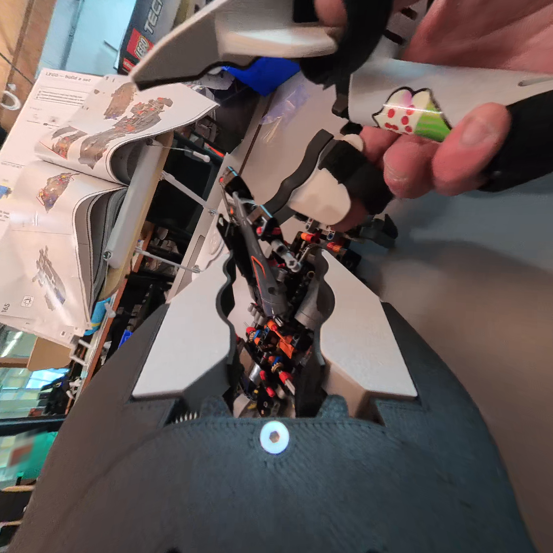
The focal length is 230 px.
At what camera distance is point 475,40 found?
0.098m

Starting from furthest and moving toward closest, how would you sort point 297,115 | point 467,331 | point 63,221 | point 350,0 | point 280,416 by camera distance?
point 297,115 → point 63,221 → point 280,416 → point 467,331 → point 350,0

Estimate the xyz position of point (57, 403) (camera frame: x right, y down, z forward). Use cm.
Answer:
(-324.8, 188.3, 343.5)

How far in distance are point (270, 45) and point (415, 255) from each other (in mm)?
161

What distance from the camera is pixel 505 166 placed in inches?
3.54

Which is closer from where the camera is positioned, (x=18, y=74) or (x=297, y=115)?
(x=297, y=115)

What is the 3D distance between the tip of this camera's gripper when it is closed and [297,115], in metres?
0.347

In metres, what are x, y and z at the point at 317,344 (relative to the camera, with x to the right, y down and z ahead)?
(0.013, 0.022, 0.075)

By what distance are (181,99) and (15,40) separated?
7174 mm

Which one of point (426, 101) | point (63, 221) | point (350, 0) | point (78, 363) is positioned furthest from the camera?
point (78, 363)

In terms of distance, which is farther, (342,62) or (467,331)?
(467,331)

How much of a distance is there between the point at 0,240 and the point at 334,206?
528mm

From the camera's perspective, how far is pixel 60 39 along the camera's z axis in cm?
469.3

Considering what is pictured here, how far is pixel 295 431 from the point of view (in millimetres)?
50

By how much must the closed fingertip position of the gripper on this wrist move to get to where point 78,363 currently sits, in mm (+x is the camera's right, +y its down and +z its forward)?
(-1645, 739, 1775)

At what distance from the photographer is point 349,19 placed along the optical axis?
8.1 cm

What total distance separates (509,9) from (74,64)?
7.859 m

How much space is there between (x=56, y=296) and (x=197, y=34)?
0.398m

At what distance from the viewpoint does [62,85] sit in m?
0.430

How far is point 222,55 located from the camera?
0.100 meters

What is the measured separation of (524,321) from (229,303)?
0.158m

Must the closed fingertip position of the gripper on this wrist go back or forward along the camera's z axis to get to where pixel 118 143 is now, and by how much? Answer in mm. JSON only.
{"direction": "forward", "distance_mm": 162}

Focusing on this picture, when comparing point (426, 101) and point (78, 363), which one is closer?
point (426, 101)

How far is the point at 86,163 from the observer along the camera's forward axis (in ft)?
1.098

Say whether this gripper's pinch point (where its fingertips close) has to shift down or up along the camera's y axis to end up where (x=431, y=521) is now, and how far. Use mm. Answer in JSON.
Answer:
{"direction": "down", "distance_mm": 56}

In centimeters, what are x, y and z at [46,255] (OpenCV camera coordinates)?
(-33.4, -3.0, 33.6)

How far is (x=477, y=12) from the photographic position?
90mm
